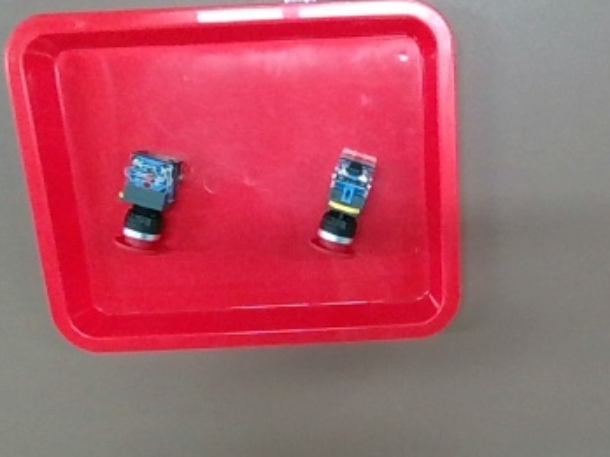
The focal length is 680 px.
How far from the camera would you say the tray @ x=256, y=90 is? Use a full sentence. Measured from the camera, the tray @ x=256, y=90 is 55.0cm away.
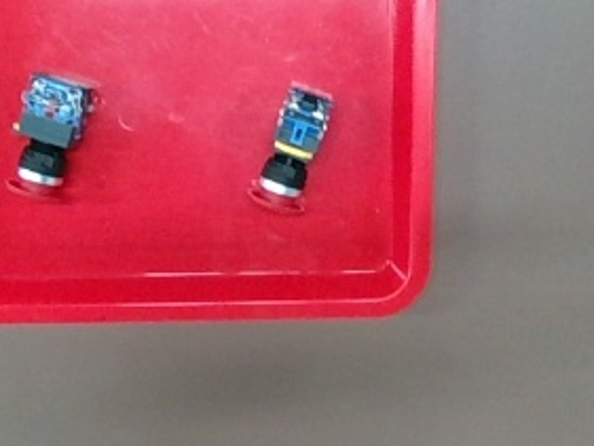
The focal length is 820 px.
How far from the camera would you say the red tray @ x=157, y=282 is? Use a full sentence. Measured from the camera, the red tray @ x=157, y=282 is 56.6cm away.
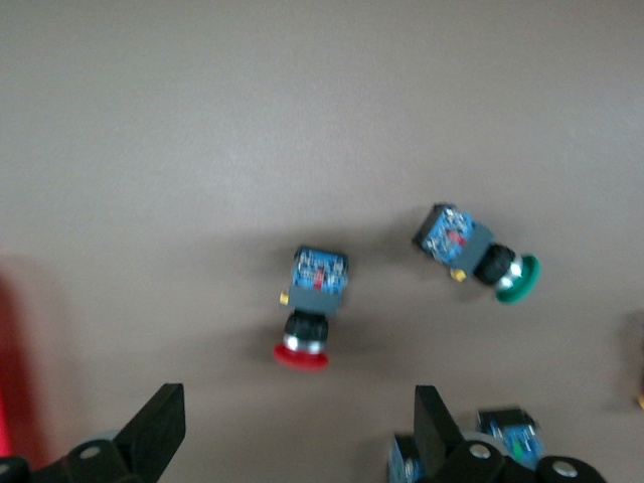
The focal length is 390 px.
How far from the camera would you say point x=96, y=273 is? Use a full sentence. Measured from the camera, point x=96, y=273 is 26.8cm away.
